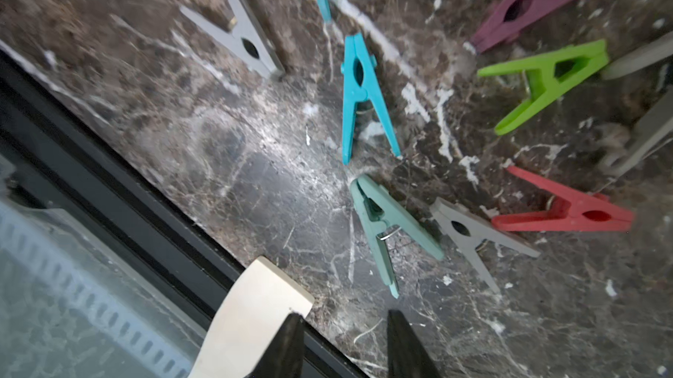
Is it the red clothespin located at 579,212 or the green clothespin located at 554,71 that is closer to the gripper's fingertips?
The red clothespin.
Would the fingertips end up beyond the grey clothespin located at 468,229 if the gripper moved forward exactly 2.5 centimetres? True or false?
False.
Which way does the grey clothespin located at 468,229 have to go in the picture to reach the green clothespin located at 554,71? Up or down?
Up.
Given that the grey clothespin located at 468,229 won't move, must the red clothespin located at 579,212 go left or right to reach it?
Left.
